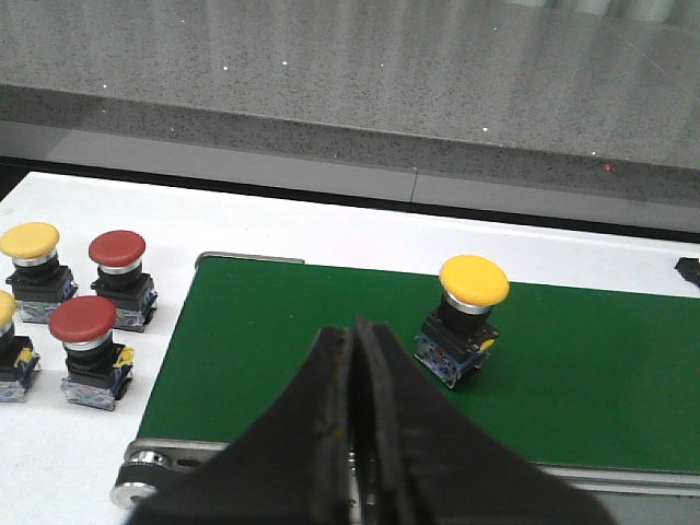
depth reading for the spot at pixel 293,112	548 mm.
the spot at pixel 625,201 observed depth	584 mm.
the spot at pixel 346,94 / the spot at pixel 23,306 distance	375 mm.
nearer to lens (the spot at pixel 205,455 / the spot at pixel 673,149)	The spot at pixel 205,455.
